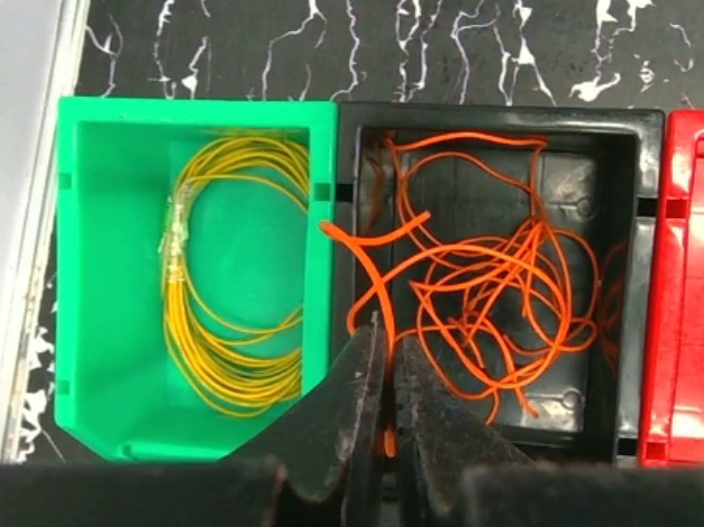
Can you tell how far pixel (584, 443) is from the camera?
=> Roughly 0.302 m.
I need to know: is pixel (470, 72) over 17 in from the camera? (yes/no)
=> no
